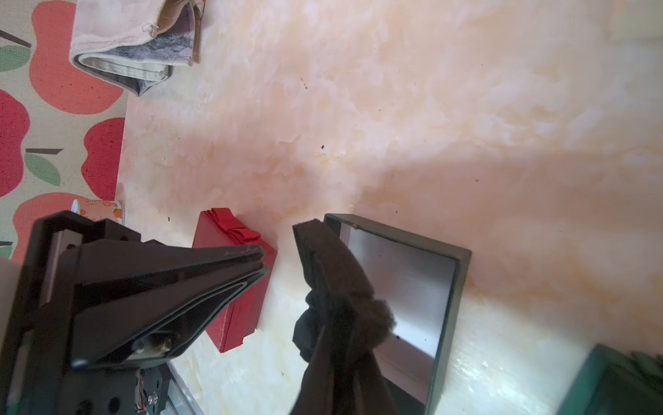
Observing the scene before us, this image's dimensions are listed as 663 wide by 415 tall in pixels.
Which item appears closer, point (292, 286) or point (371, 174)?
point (371, 174)

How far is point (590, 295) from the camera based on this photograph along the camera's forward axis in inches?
4.18

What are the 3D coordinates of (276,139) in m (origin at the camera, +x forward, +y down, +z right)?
(0.232, -0.060, -0.051)

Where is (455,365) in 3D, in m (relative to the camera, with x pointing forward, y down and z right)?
(0.138, 0.080, 0.068)

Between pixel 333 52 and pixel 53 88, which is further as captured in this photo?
pixel 53 88

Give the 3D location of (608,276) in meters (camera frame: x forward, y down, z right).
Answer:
(0.103, 0.027, 0.117)

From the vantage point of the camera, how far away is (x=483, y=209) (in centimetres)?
13.1

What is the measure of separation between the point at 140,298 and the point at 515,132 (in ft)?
0.618

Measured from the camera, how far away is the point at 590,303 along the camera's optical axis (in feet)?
0.348

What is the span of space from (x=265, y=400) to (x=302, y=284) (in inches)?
4.29

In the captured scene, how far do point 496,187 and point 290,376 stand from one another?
0.665 feet

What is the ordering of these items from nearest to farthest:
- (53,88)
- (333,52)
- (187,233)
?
(333,52), (187,233), (53,88)

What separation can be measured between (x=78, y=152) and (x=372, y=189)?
2.148 feet

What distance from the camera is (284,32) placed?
0.230 metres

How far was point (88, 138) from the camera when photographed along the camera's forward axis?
0.529 metres

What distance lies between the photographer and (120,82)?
1.385 ft

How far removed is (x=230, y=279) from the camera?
0.132m

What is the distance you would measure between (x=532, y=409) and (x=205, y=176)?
0.339m

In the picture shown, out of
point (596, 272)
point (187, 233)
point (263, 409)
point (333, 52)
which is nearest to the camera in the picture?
point (596, 272)

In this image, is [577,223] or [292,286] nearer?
[577,223]

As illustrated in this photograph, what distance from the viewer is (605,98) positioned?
0.103 m

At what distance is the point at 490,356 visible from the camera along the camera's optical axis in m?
0.128

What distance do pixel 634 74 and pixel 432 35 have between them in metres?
0.094
